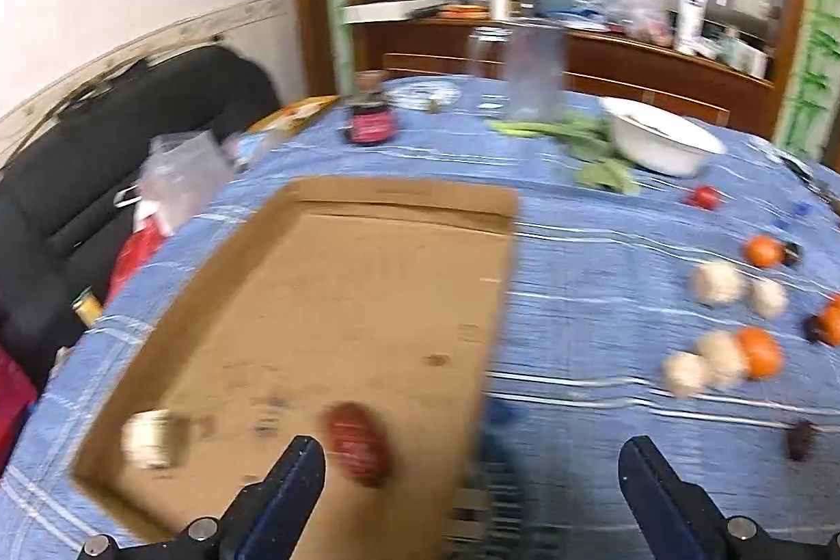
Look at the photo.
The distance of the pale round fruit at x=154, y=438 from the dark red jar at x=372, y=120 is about 16.0 inches.
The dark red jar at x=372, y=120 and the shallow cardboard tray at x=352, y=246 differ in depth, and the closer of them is the shallow cardboard tray.
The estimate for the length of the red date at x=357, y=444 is 1.7 inches.
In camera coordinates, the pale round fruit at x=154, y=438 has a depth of 6.7 inches.
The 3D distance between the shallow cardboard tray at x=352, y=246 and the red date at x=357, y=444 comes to 7.3 inches.
